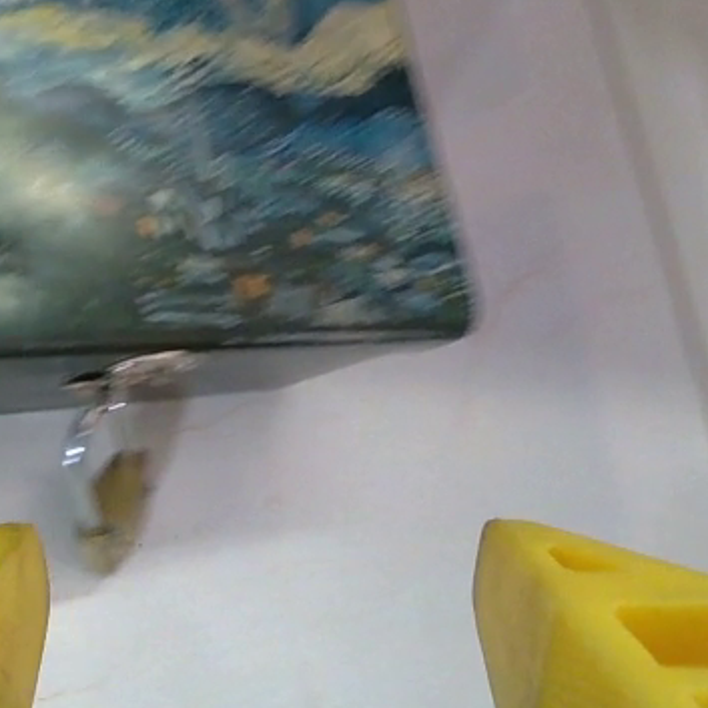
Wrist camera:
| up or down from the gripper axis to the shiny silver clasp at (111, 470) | down |
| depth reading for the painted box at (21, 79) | 6 inches |
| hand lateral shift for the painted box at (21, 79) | 2 inches left |
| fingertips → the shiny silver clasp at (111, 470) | 5 inches |
